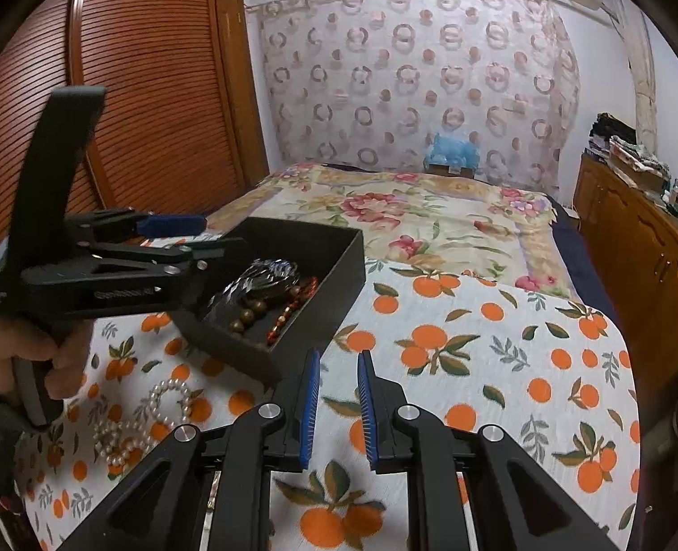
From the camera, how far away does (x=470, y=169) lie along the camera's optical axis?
155.1 centimetres

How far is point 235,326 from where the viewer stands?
21.8cm

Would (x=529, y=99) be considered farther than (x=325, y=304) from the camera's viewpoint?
Yes

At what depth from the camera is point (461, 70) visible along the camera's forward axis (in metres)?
1.321

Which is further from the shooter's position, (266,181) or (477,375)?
(266,181)

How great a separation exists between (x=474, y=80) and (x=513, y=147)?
20.99 inches

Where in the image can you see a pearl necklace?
[112, 438]

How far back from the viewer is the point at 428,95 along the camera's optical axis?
153.1 cm

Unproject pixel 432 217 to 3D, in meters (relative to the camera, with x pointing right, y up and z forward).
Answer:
(0.337, 0.214, 0.948)

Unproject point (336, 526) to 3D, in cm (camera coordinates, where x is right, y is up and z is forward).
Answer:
(-0.2, -13.7, 10.4)

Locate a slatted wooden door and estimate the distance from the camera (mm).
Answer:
[152,101], 704 mm

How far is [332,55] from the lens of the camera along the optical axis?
5.034ft

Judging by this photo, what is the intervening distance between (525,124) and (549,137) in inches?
7.66

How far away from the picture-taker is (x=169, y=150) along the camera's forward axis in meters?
0.861

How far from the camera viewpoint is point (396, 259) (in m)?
0.747

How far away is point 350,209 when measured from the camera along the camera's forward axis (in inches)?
40.94

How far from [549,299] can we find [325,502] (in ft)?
0.834

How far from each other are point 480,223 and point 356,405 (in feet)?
3.038

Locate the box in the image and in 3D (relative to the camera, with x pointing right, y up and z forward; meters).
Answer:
[295,266], at (-0.039, 0.008, 0.251)

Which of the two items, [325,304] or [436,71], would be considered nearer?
[325,304]
